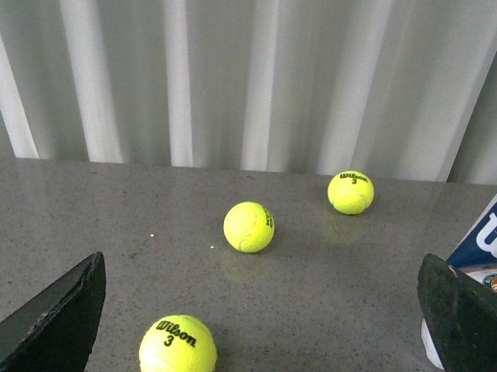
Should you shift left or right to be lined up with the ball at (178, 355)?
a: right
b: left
b: left

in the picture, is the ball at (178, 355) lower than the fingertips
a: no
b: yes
b: yes

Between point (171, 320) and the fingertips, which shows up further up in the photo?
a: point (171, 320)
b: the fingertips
b: the fingertips

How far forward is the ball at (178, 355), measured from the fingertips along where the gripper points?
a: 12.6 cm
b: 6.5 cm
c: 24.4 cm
a: 12.6 cm

